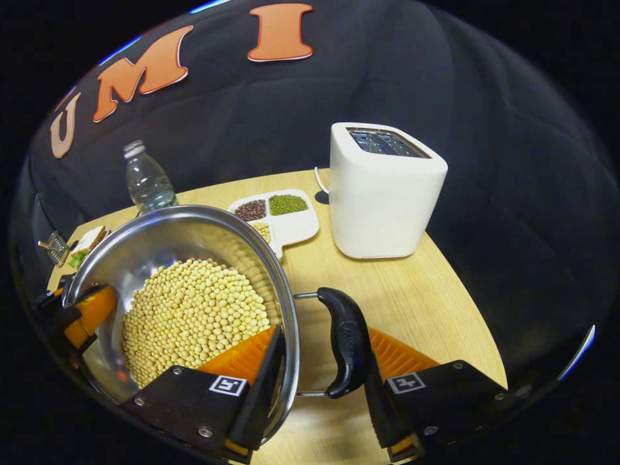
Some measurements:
depth of the divided dish
Report lengths in cm. If it isn't there, say 'absent'.
Close to 34.0 cm.

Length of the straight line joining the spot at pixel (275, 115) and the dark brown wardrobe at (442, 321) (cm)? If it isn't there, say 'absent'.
absent

Is it the case that the toaster lies farther from the camera than the spot at pixel (289, 145)? If it isn't there, say 'absent'.
No.

